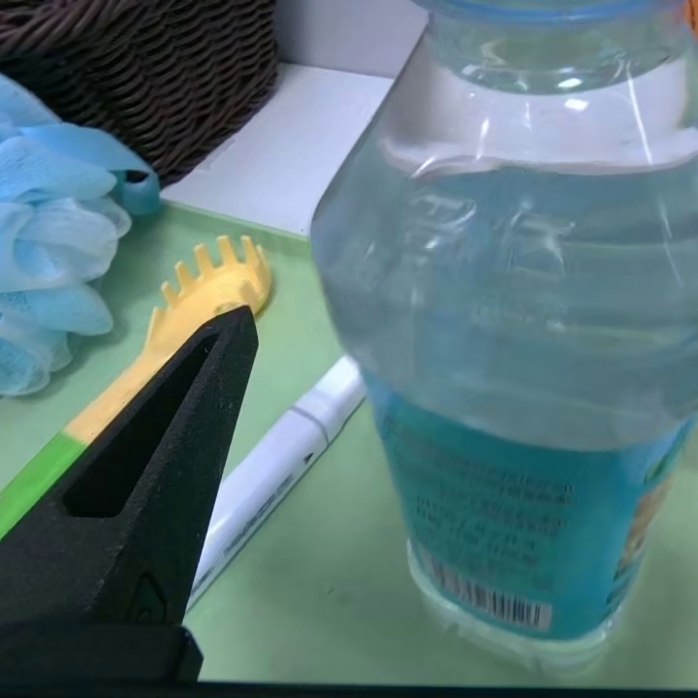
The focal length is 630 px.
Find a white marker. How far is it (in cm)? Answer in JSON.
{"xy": [255, 486], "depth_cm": 20.3}
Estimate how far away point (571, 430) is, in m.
0.090
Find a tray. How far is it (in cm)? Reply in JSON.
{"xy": [311, 614], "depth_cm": 18.8}
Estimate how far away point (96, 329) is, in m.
0.244
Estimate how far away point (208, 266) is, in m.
0.281
